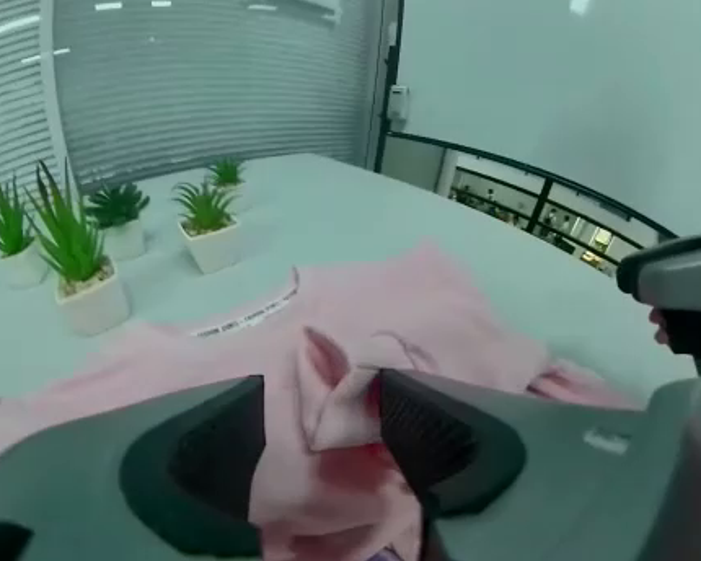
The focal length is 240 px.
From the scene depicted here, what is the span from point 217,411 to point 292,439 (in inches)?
2.85

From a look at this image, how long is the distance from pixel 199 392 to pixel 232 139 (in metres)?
0.77

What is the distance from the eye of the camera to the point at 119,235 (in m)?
0.19

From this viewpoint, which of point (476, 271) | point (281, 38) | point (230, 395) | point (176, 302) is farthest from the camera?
point (281, 38)

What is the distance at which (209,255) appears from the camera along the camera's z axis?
20.8 cm

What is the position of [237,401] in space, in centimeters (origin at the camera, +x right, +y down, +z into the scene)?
(-3.6, 4.1, 7.2)

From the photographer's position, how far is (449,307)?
0.20 meters

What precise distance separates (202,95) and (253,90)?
0.514ft

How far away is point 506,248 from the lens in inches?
13.59

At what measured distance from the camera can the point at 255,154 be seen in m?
0.69

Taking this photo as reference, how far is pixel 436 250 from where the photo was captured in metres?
0.24

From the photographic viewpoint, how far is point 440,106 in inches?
26.91

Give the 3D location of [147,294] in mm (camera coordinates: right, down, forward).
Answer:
(-186, 17, 182)

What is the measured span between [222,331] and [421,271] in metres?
0.18

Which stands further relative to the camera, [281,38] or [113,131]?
[281,38]

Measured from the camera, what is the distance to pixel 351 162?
1.02 meters

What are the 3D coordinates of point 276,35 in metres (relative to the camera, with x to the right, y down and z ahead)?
(-0.197, -0.729, 0.503)

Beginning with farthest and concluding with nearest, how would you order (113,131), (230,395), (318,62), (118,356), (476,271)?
(318,62), (113,131), (476,271), (118,356), (230,395)

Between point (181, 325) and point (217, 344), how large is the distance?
0.136ft

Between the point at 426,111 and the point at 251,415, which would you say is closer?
the point at 251,415

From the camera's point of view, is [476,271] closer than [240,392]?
No

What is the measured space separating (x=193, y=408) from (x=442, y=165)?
202.0cm

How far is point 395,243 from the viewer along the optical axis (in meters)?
0.31
